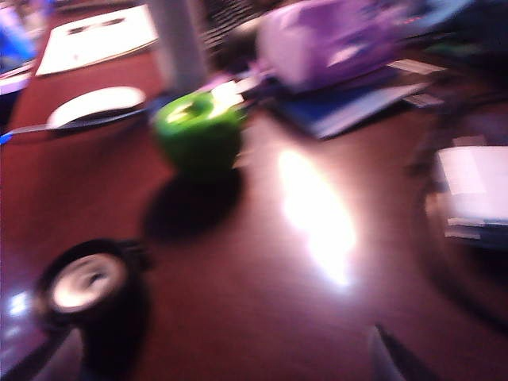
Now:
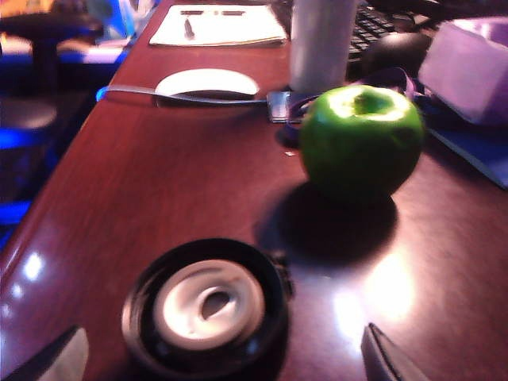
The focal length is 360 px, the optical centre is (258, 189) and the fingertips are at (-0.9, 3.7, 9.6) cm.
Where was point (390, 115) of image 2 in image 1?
[207, 116]
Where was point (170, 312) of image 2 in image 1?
[61, 295]
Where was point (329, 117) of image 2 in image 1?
[164, 128]
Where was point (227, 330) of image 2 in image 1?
[97, 296]
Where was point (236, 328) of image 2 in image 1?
[103, 293]
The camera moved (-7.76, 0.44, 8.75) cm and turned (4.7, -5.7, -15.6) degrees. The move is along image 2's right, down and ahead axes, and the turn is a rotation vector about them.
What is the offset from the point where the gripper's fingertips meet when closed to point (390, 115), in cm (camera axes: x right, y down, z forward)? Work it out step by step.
Match in image 1: (207, 116)
Lens distortion: small
Corrected for the turn = (207, 116) rotated by (-4.7, 5.7, 15.6) degrees = (260, 140)
Parallax in x = 260 - 390 = -130 px
Pixels from centre = 260 - 258 = 2 px
Depth = (focal length · move right - pixels from centre · move ahead) / parallax = (360 · (-7.76) - 2 · 8.75) / (-130) = (-2793.6 - 17.5) / (-130) = -2811.1 / (-130) = 21.6 cm
Right of the camera = (x - centre x) · depth / focal length = (390 - 258) · 21.6 / 360 = 7.9 cm
Down from the camera = (y - centre y) · depth / focal length = (115 - 189) · 21.6 / 360 = -4.4 cm
From the fingertips = (right, down, depth) - fingertips = (7.9, -4.4, 21.6) - (-0.9, 3.7, 9.6) = (8.8, -8.1, 12.0) cm
Is that point where the fingertips would close? no
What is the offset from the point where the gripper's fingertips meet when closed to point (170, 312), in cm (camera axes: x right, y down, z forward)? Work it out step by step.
Match in image 1: (61, 295)
Lens distortion: small
Corrected for the turn = (61, 295) rotated by (-4.7, 5.7, 15.6) degrees = (77, 270)
Parallax in x = 77 - 170 = -93 px
Pixels from centre = 77 - 258 = -181 px
Depth = (focal length · move right - pixels from centre · move ahead) / parallax = (360 · (-7.76) - (-181) · 8.75) / (-93) = (-2793.6 - (-1583.75)) / (-93) = -1209.85 / (-93) = 13.0 cm
Right of the camera = (x - centre x) · depth / focal length = (170 - 258) · 13.0 / 360 = -3.2 cm
Down from the camera = (y - centre y) · depth / focal length = (312 - 189) · 13.0 / 360 = 4.4 cm
From the fingertips = (right, down, depth) - fingertips = (-3.2, 4.4, 13.0) - (-0.9, 3.7, 9.6) = (-2.3, 0.7, 3.4) cm
Is that point where the fingertips would close? no
